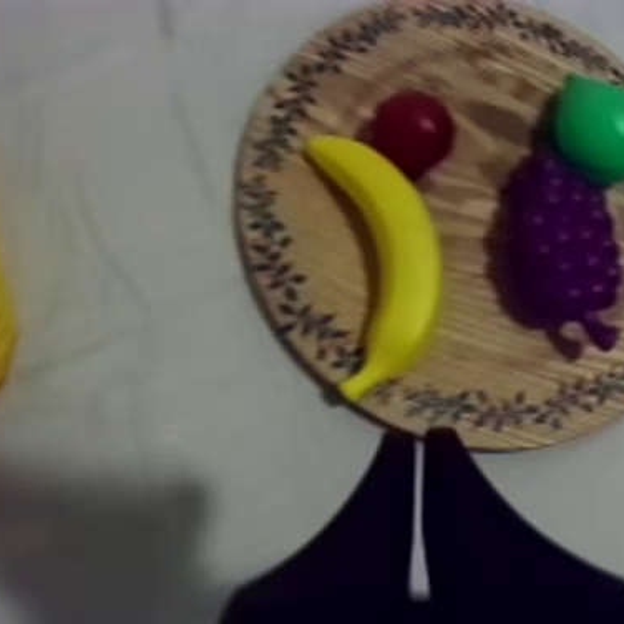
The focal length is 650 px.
- In the picture, is the banana further left or further right than the wooden board at 482,52?
- left
- Hey, can you tell me if the small red fruit at 412,121 is wider than 3 cm? True or false?
- true
- Picture the camera frozen in place: which way must the small red fruit at 412,121 move to reach the horizontal centre of the image?
- left
- To land on the banana, should the wooden board at 482,52 move up or down on screen?
- down
